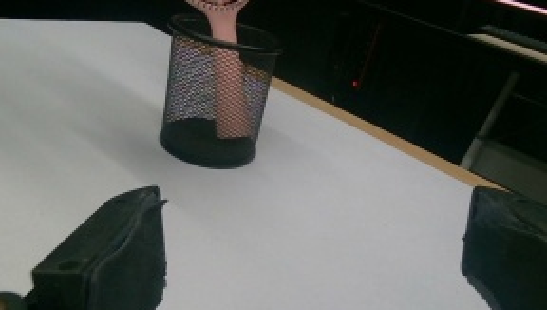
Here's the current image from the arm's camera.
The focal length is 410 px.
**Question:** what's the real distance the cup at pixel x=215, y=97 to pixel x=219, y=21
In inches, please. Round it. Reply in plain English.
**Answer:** The cup at pixel x=215, y=97 and pixel x=219, y=21 are 3 in apart.

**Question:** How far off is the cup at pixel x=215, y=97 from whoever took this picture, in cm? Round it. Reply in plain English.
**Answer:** The range from the camera to the cup at pixel x=215, y=97 is 31 cm.

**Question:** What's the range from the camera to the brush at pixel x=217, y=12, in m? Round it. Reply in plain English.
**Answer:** In camera coordinates, the brush at pixel x=217, y=12 has a depth of 0.35 m.

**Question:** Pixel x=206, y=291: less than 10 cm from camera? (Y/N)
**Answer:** N.

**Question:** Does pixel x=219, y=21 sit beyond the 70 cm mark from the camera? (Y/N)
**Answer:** N.

